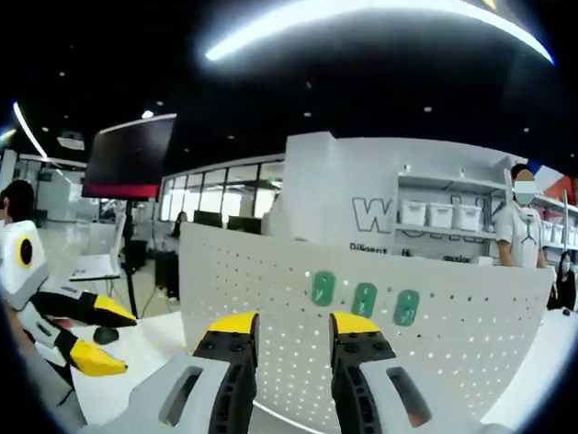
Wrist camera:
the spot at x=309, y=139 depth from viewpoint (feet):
9.5
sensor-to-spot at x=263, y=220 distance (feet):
9.5
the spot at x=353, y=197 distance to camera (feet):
8.8
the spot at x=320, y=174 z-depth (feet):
9.0
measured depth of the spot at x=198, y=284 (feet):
1.2
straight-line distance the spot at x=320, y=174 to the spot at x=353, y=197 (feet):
1.9
